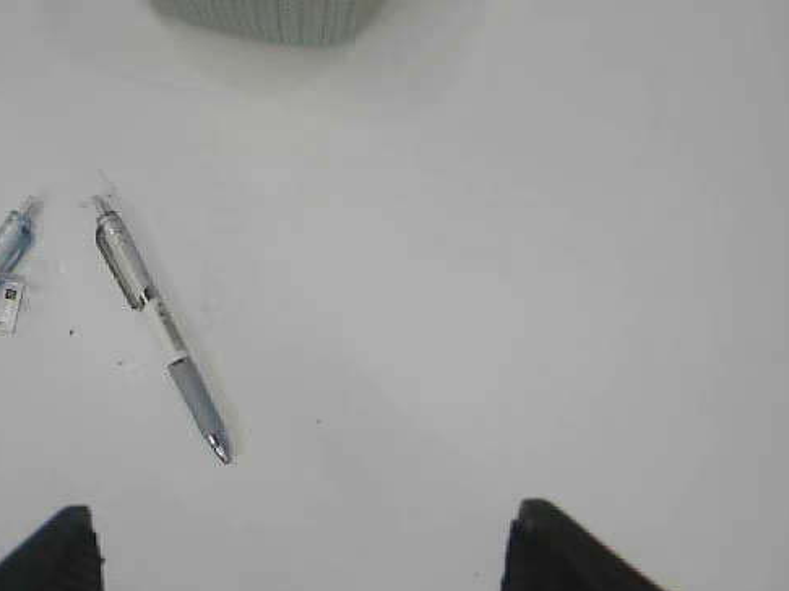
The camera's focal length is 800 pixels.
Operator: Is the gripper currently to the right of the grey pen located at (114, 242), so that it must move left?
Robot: Yes
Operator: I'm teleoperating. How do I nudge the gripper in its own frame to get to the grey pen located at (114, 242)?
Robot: 8.7 cm to the left, 3.9 cm down and 29.0 cm forward
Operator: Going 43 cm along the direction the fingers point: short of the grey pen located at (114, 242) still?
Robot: No
